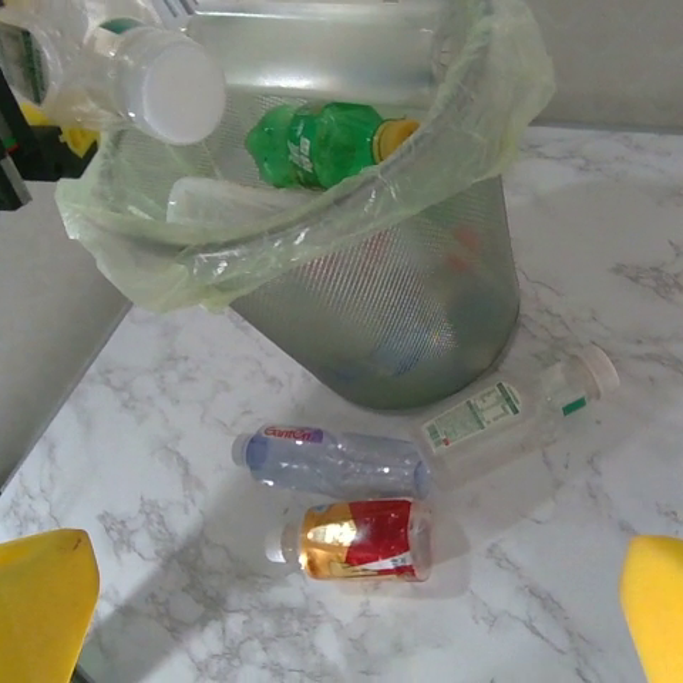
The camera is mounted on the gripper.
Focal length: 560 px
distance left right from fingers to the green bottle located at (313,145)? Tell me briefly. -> 31 millimeters to the left or so.
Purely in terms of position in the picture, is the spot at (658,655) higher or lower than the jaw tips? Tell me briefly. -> In the picture, the spot at (658,655) appears lower than the jaw tips.
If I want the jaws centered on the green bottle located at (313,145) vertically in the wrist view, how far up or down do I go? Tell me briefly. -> A correction of 39 millimeters up.
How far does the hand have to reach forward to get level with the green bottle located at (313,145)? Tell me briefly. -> Something like 314 millimeters.
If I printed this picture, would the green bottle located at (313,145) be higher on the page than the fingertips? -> Yes.
